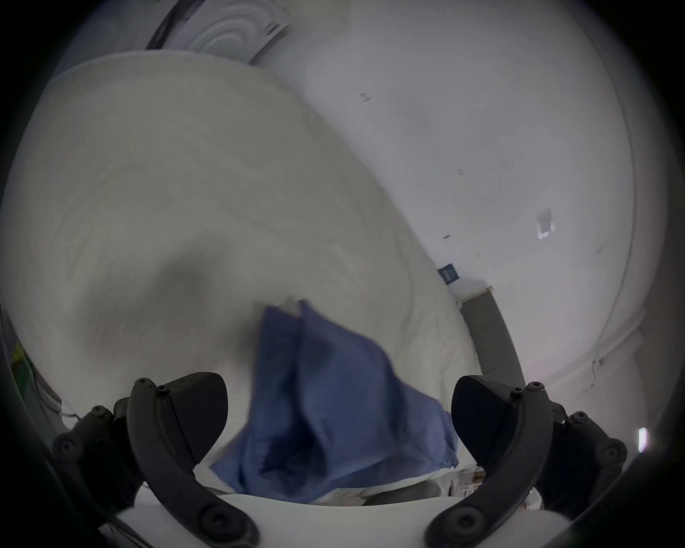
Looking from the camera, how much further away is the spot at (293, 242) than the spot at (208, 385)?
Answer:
19.4 cm.
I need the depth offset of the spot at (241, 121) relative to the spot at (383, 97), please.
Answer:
-51.4 cm.
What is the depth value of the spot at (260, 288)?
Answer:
19.0 cm.
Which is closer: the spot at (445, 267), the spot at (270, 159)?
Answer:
The spot at (270, 159).
